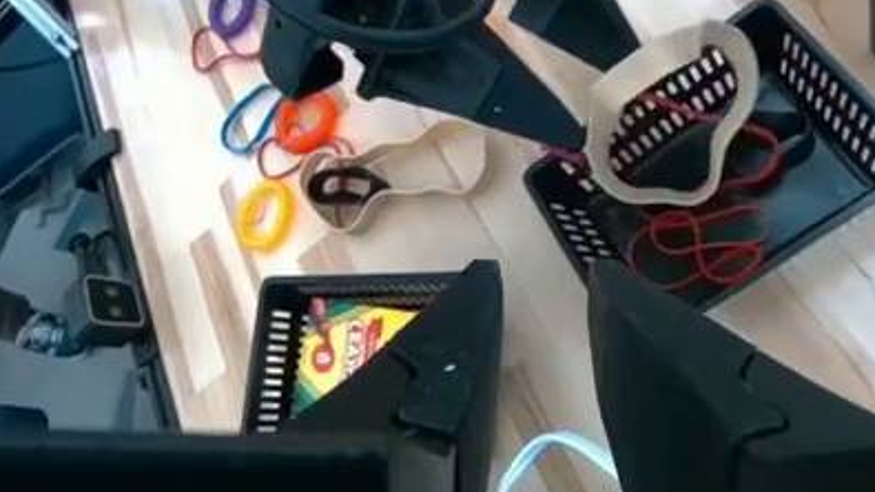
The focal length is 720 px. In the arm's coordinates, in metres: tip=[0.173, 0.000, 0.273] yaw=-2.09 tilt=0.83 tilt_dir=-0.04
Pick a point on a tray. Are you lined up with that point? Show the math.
Tray: at (831, 116)
Going straight down, the gripper lands at: (767, 387)
Error right in the image ≈ 0.049 m
Error up in the image ≈ 0.127 m
Image right, in the arm's axes = (cos(yaw), sin(yaw)) = (cos(-2.09), sin(-2.09)) = (-0.496, -0.868)
Image up, in the arm's axes = (-sin(yaw), cos(yaw)) = (0.868, -0.496)
Move = error right × image right + error up × image up = 0.049 × (-0.496, -0.868) + 0.127 × (0.868, -0.496) = (0.086, -0.106) m
Target = tip + move = (0.173, 0.000) + (0.086, -0.106) = (0.259, -0.106) m
Distance to move = √(0.086² + (-0.106)²) = 0.136 m
Lined up (within 0.02 m)? 0.136 ≥ 0.02, so no
